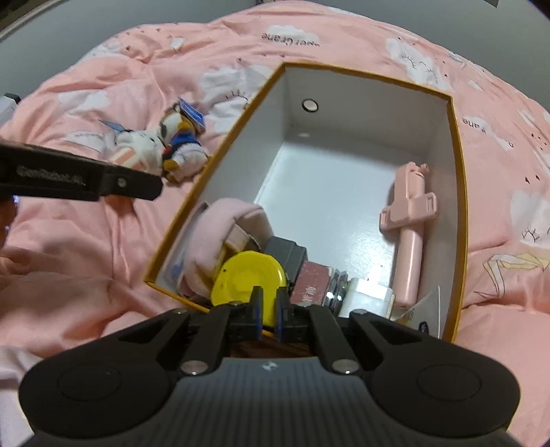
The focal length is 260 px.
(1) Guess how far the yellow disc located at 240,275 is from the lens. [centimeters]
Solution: 15.6 cm
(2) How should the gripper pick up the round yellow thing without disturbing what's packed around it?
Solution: Grip it gently by its edges and lift it straight up, so the items packed beside it stay put.
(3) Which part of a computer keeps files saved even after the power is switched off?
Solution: The storage drive
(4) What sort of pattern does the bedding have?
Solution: It has a scattered print of white and grey shapes on a pink background.
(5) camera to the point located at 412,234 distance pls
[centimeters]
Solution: 24.6 cm
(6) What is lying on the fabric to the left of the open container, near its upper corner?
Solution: It's a small bundled item with white, dark blue and yellow parts.
